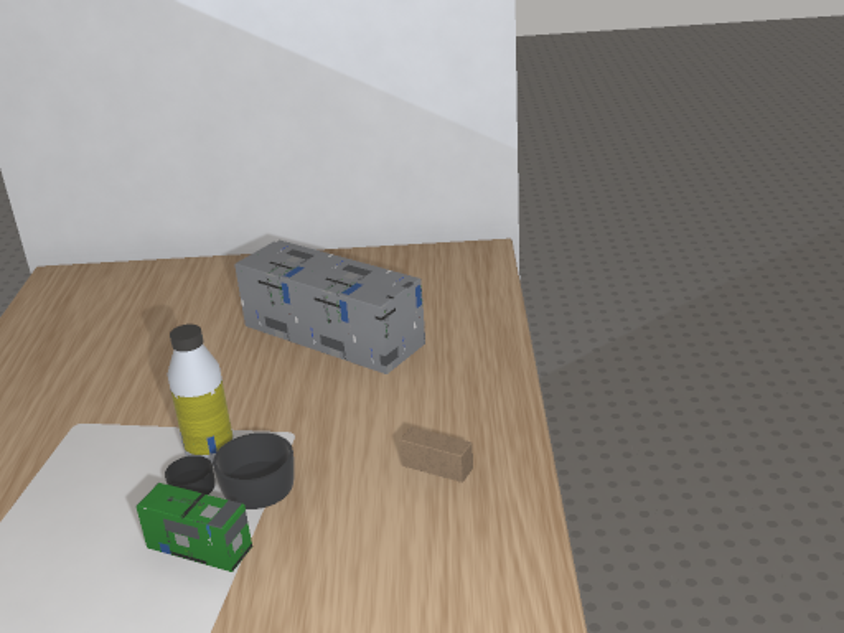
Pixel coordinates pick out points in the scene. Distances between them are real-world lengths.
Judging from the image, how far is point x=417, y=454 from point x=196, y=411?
8.6 inches
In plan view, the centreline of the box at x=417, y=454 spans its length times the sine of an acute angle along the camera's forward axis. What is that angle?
27 degrees
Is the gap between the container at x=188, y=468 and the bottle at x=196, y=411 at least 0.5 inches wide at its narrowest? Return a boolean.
false
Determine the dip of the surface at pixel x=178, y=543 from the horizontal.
90 degrees
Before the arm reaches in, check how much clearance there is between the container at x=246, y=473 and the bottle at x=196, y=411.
0.8 inches
